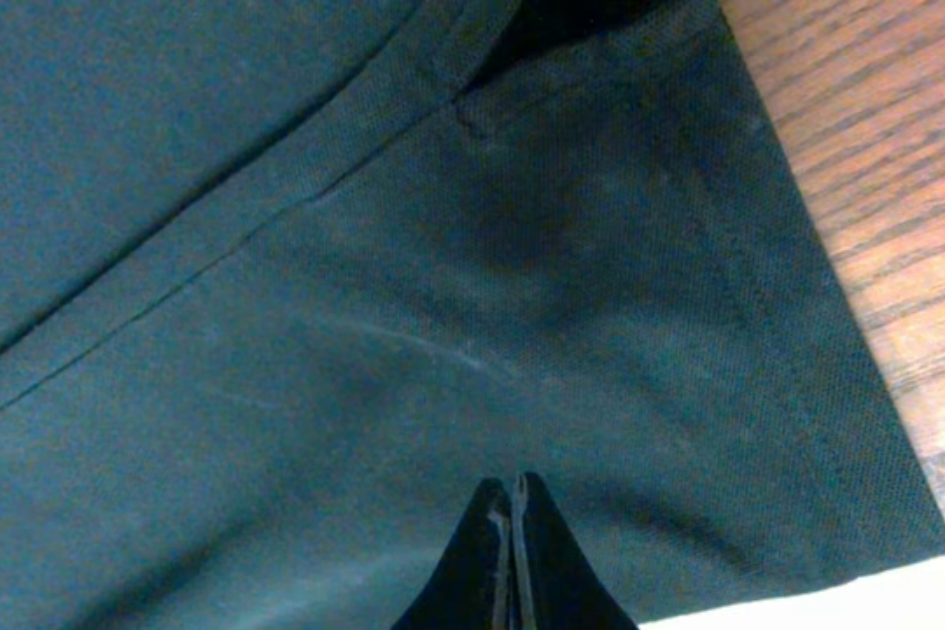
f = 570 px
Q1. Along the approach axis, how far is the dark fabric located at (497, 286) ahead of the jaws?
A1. 54 millimetres

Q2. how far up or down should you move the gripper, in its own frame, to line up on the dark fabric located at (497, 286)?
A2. 20 millimetres up

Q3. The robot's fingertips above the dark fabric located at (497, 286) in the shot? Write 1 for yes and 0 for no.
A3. 0

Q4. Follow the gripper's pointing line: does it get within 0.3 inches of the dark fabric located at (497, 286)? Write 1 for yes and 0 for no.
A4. 0

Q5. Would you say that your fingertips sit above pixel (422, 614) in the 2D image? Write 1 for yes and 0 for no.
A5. 1

